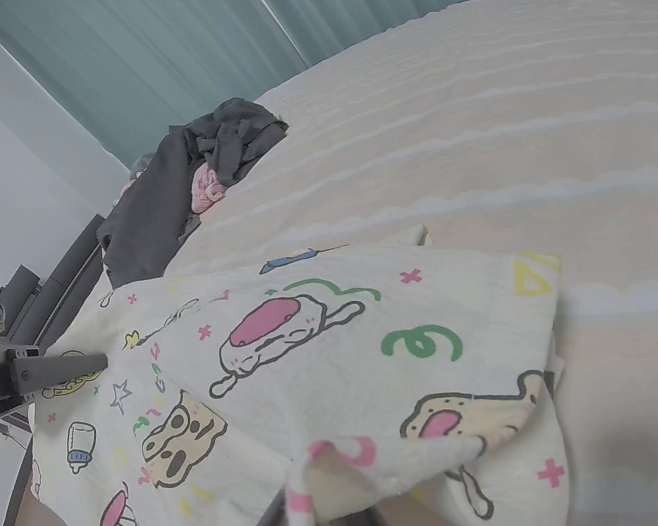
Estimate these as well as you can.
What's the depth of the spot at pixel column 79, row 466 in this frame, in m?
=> 0.111 m.
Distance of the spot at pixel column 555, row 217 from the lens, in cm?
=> 13.9 cm.
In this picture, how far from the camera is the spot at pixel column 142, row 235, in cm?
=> 40.7 cm.
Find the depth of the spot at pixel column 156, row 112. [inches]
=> 67.5 in.
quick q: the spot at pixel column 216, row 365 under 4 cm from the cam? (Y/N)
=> N.
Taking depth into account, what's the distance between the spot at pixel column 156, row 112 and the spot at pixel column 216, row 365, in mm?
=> 2207 mm.
